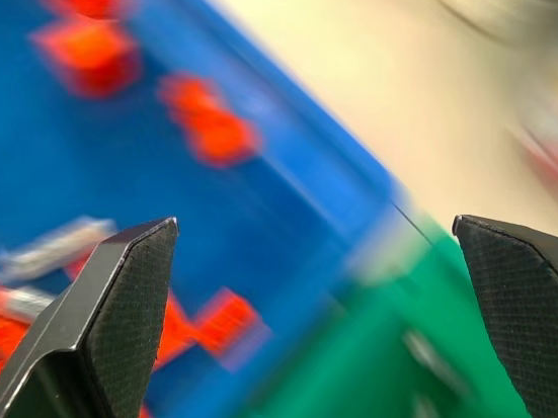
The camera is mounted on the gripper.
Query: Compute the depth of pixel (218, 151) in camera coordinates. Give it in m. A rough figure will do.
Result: Roughly 0.22 metres
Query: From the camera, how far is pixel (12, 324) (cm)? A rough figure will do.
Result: Roughly 16 centimetres
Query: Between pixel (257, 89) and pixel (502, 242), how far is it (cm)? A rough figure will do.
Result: Roughly 18 centimetres
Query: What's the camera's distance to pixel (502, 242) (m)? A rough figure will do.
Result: Roughly 0.08 metres
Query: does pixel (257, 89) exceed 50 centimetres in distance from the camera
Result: No
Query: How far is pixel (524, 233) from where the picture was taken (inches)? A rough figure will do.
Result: Roughly 3 inches
